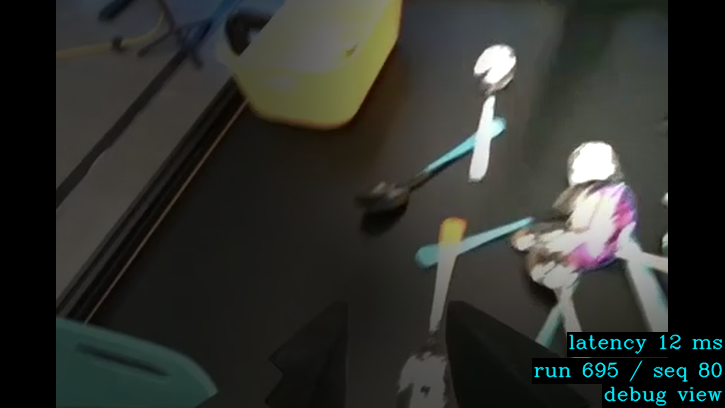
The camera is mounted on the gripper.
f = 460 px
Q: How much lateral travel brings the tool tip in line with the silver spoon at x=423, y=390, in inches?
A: Right 1.4 inches.
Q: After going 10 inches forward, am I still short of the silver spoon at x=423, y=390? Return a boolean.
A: False
